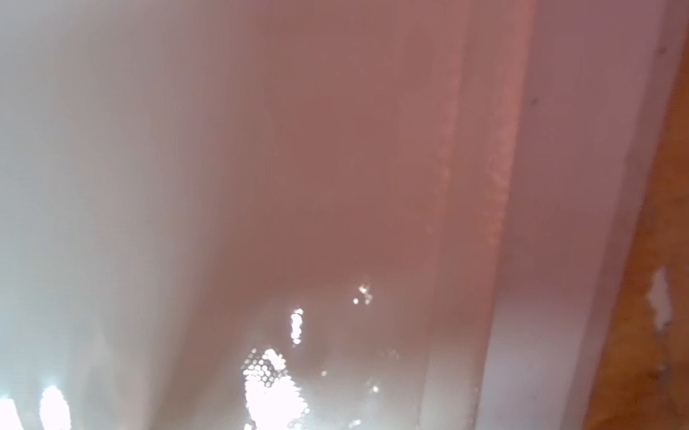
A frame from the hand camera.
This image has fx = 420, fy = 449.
Measured from the camera, the spot at (33, 4) is 75 millimetres away.
Measured from the camera, the spot at (682, 50) is 66 millimetres away.
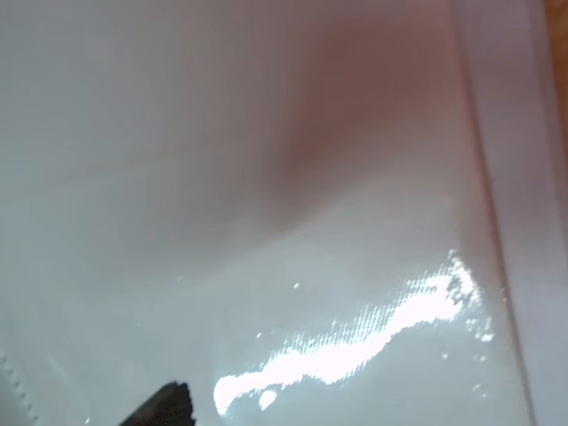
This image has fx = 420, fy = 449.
Measured from the camera, the spot at (16, 92) is 149 millimetres away.
Measured from the camera, the spot at (32, 148) is 154 millimetres away.
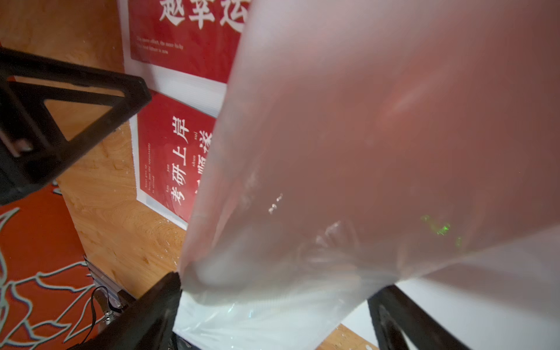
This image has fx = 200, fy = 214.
Measured from the camera, the spot at (46, 152) is 116 millimetres away.
Measured from the camera, the spot at (184, 12) is 130 millimetres away.
